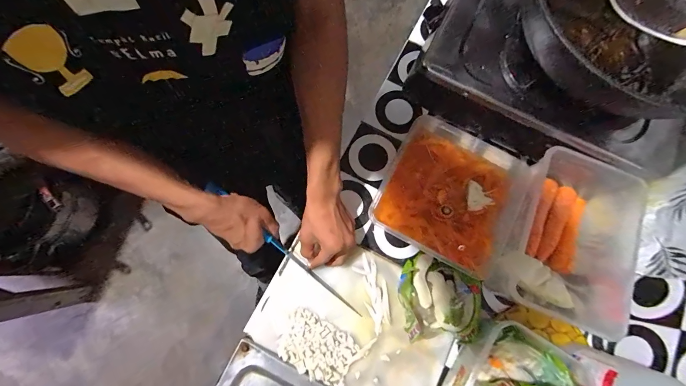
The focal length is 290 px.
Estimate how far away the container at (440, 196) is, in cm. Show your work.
Edges: (390, 163), (513, 224)
Physical size ≈ 22.7 cm
Size in the image = √((513 - 390)² + (224 - 163)²) = 137 px
Distance = focal length × physical size / size in the image = 290 × 22.7 / 137 = 48.1 cm
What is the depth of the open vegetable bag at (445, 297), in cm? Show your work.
Edges: (418, 252), (418, 339)
Physical size ≈ 13.1 cm
Size in the image = 339 - 252 = 87 px
Distance = focal length × physical size / size in the image = 290 × 13.1 / 87 = 43.7 cm
